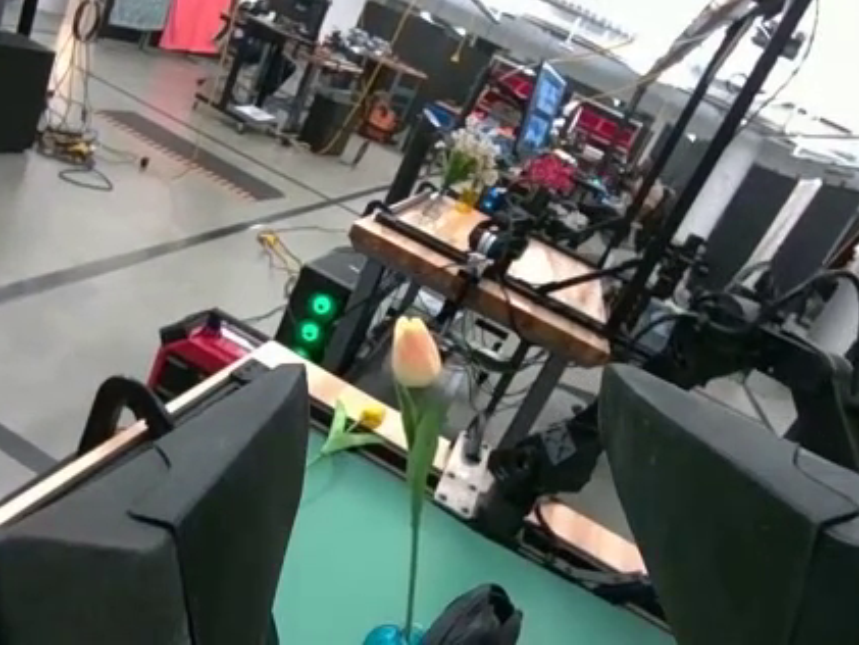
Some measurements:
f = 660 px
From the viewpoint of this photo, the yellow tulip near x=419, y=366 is 41.9 cm away.
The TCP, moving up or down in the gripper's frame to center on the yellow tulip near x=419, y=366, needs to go 13.7 cm down.
